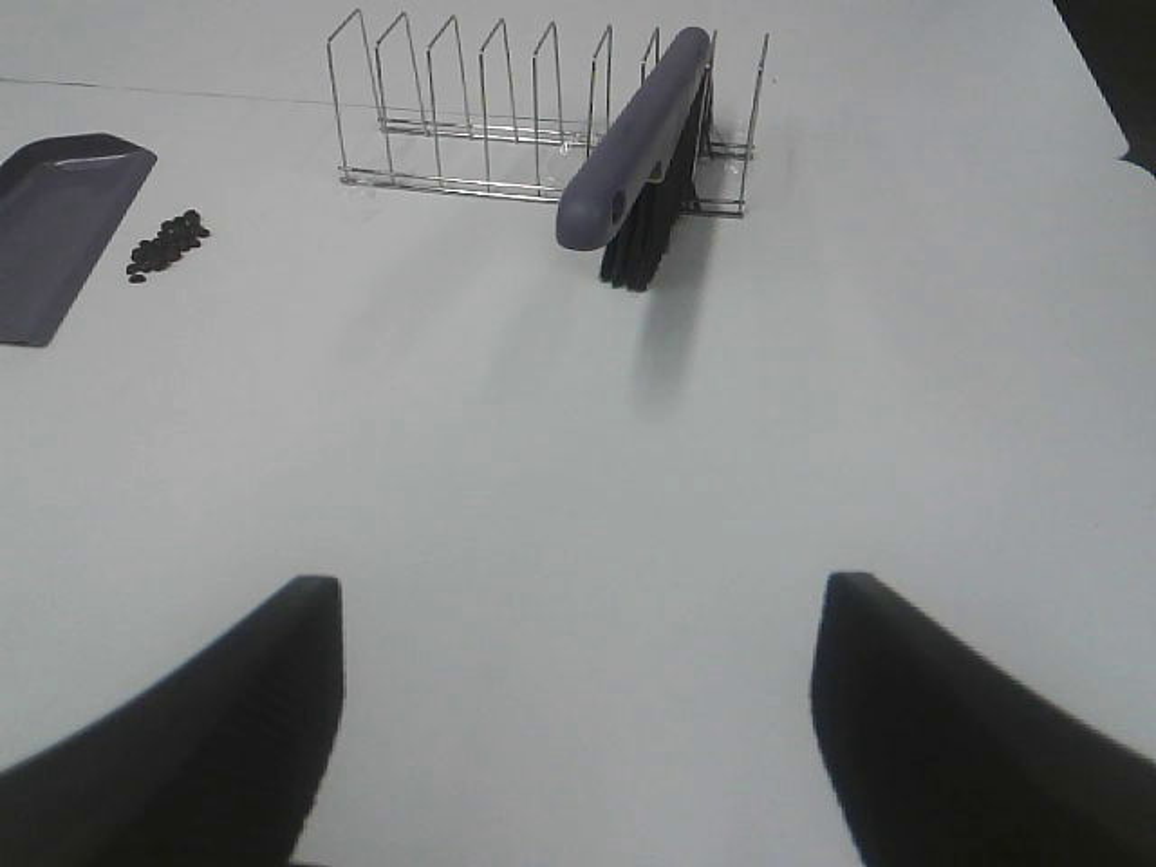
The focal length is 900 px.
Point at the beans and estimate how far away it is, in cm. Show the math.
Position in the image: (165, 246)
Opposite edges: (127, 271), (201, 220)
Apparent size = √((201 − 127)² + (271 − 220)²) = 90 px
Actual size ≈ 6.1 cm
Distance from the camera = focal length × actual size / apparent size = 900 × 6.1 / 90 = 61.0 cm
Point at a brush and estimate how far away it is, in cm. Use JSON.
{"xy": [633, 154], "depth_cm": 45.8}
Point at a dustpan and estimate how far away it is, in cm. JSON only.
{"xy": [65, 224], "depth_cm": 61.3}
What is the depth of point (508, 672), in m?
0.393
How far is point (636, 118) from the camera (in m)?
0.499
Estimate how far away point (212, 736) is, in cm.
8.0
